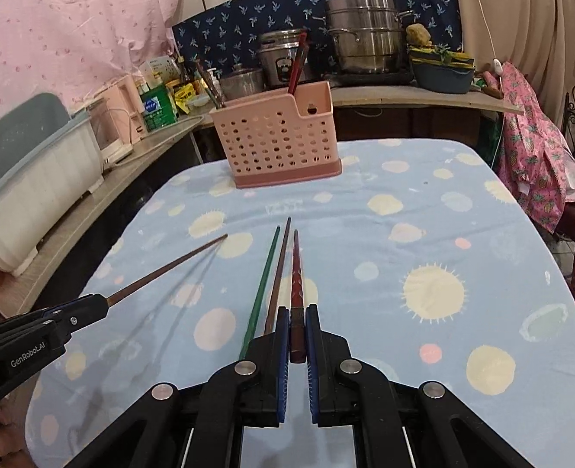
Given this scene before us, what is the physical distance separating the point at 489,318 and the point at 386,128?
79.1cm

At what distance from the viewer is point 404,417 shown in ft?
0.18

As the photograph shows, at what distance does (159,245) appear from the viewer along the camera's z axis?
1.264ft

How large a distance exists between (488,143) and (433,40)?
0.54m

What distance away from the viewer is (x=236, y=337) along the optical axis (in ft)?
0.78

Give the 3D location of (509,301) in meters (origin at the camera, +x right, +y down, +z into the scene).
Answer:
(0.212, 0.062, 0.185)

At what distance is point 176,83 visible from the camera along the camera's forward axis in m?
1.10

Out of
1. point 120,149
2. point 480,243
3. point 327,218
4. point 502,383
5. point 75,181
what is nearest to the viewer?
point 502,383

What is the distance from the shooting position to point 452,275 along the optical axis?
0.751ft

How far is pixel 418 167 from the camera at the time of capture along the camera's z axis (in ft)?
1.30

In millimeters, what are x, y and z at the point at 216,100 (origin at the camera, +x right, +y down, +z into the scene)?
(-121, -225, 401)

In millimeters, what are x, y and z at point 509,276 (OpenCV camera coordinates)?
(229, 40, 205)

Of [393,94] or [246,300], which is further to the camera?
[393,94]

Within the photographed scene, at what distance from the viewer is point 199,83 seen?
1.09m

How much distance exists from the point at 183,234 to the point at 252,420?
366 mm

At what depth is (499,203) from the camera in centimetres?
28.8

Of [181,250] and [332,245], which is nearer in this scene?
[332,245]

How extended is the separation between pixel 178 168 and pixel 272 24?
0.85 m

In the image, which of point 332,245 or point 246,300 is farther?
point 332,245

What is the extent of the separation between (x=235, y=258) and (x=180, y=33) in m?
1.45

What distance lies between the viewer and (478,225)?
26.7cm

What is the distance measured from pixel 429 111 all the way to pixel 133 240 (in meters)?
0.92

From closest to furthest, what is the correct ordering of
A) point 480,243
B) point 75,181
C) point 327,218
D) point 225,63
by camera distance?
point 480,243 → point 327,218 → point 75,181 → point 225,63
